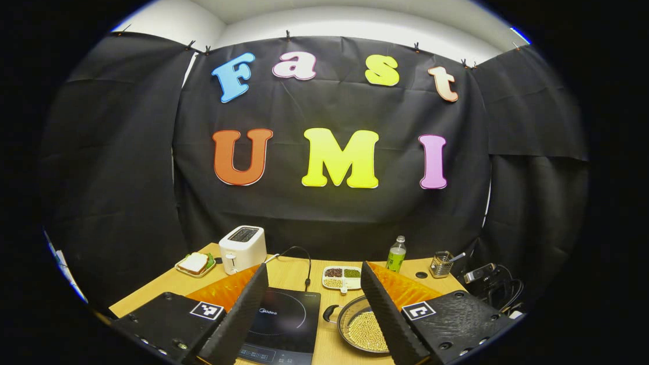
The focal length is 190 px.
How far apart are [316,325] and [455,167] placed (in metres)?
0.930

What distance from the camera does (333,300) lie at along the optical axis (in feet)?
1.575

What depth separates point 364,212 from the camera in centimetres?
80.2

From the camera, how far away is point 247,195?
79.5 cm

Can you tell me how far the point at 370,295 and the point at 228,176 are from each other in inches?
32.86

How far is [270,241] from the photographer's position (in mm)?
814

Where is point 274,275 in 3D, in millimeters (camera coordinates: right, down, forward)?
(-183, 392, 592)

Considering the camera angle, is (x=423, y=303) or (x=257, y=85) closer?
(x=423, y=303)

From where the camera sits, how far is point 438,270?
539 mm

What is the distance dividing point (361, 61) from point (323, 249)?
1081mm

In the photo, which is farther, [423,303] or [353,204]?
[353,204]

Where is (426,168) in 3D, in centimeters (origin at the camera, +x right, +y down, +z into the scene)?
(47.8, -7.6, 77.6)

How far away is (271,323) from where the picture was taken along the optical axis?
1.006 feet

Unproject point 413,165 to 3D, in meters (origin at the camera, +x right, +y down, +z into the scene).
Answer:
(0.409, -0.089, 0.779)

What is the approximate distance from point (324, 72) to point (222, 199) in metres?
0.855

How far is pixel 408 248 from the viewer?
80.4 centimetres

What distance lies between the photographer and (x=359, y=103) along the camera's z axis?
773 mm

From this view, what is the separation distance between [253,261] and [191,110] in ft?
2.907

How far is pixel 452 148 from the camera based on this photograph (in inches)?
29.65

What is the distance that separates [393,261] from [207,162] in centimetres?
93.2
